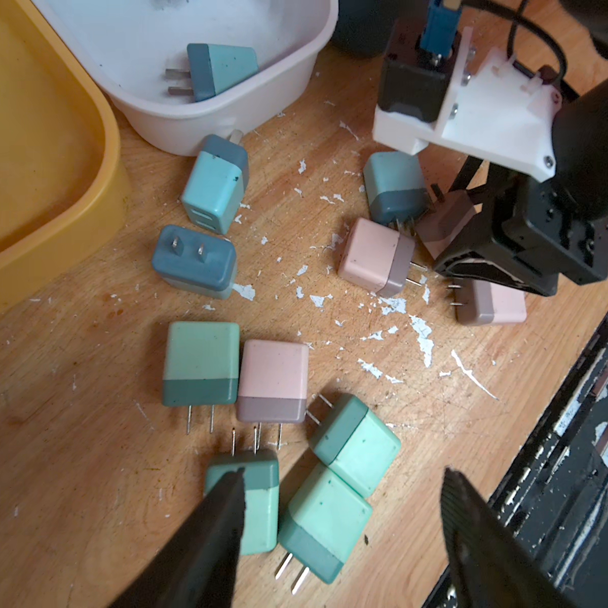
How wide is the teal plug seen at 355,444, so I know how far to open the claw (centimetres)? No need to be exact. Around 5 centimetres.
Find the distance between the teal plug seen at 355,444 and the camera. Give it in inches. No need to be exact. Around 8 inches.
